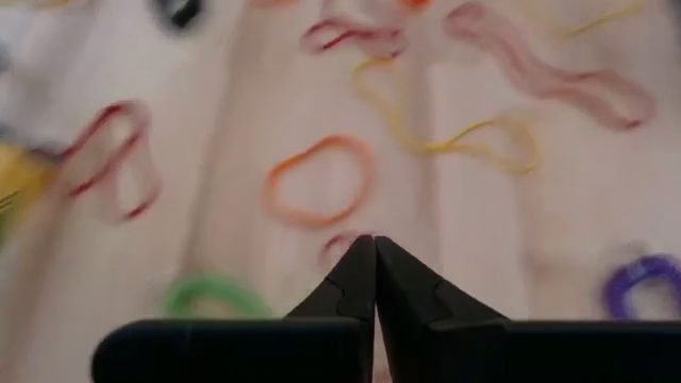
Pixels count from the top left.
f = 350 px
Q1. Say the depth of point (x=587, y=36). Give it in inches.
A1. Close to 10.0in.

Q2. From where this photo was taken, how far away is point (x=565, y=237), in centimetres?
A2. I'd say 19.2cm.

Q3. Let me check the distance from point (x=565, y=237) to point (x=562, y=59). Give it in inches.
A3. Looks like 5.4in.

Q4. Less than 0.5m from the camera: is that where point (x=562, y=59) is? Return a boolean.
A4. True

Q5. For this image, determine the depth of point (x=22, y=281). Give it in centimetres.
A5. 18.2cm or so.

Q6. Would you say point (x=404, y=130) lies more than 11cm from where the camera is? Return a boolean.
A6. True

